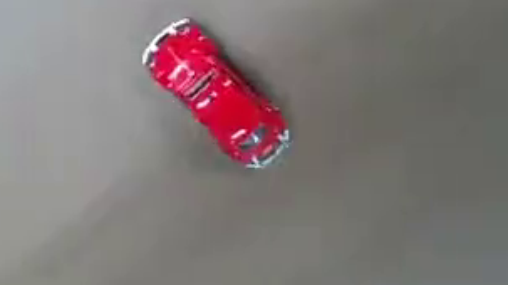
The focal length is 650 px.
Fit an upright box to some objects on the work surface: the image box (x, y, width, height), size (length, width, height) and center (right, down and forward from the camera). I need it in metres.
1. red toy car: [143, 18, 147, 150], [0.115, 0.044, 0.032], [-0.023, -0.032, 0.444] m

